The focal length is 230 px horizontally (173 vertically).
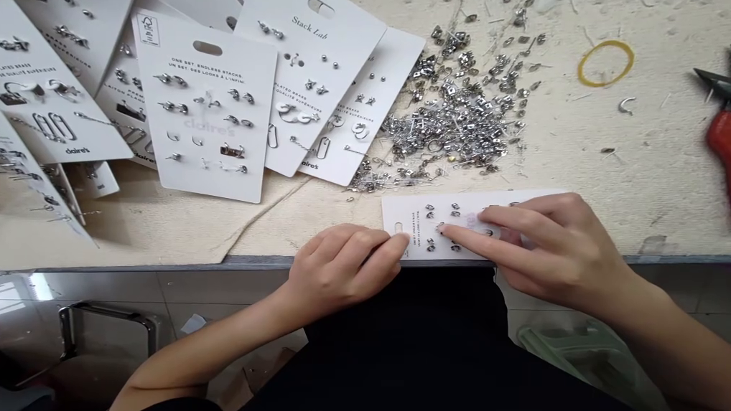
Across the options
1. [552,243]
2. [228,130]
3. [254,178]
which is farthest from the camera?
[254,178]

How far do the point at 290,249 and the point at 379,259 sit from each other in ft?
0.298

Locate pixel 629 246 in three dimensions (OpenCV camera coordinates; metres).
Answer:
(0.204, 0.042, 0.175)

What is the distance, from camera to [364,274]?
145mm

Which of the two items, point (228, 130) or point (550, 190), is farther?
point (550, 190)

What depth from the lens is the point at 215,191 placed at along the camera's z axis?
173 mm

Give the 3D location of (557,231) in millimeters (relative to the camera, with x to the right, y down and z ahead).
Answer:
(105, 19, 124)

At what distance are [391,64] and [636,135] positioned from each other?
178 millimetres

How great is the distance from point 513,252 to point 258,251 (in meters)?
0.194

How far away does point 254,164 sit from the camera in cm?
16.3

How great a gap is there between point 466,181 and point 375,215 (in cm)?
7.8

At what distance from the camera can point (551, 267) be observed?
12.7 centimetres

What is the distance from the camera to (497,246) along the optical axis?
135mm

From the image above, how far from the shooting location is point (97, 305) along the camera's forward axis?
1.225 m

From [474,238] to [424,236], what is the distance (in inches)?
1.78

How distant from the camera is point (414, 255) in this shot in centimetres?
18.8

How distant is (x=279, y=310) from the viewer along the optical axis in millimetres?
188

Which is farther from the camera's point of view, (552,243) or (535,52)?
(535,52)

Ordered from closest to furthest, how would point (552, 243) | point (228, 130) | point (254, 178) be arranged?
point (552, 243), point (228, 130), point (254, 178)

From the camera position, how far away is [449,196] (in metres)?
0.176

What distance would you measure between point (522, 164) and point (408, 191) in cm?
8.6

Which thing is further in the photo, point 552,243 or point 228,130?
point 228,130

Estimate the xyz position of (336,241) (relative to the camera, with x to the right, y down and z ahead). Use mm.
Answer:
(-19, 32, 148)
